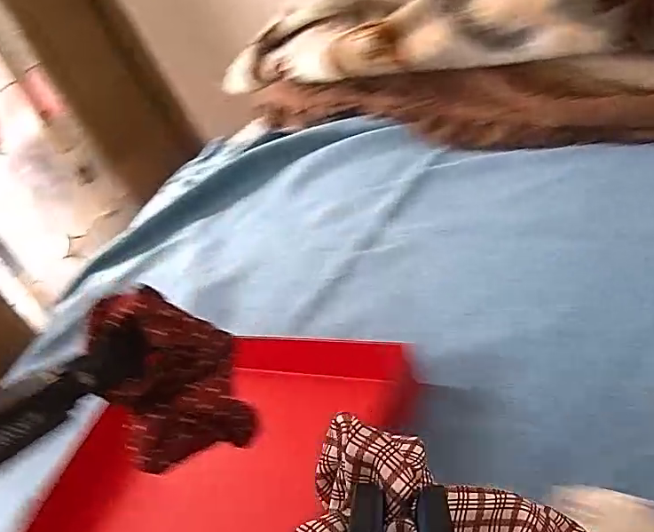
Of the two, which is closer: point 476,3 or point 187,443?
point 187,443

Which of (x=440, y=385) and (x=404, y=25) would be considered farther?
(x=404, y=25)

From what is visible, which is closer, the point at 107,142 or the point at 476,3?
the point at 476,3

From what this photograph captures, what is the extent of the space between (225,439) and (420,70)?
43.3 centimetres

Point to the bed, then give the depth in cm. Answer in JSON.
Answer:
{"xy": [579, 278], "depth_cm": 33.1}

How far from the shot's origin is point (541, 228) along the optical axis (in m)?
0.389

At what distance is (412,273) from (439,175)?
5.91 inches

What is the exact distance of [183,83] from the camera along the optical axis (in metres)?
1.219

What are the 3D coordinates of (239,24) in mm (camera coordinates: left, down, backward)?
(201, -535, -1109)

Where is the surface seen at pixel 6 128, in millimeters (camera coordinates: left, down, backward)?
(660, -307, -962)

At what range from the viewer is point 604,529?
0.588 feet

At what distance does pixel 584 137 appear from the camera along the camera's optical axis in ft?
1.526

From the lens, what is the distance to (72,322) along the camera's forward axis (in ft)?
2.091

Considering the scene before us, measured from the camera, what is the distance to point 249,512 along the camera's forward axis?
29.4 centimetres

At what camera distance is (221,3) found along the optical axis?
1088 millimetres

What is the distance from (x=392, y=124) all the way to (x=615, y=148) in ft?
0.824

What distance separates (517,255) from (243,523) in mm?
260

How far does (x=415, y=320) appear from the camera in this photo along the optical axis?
37.1 centimetres
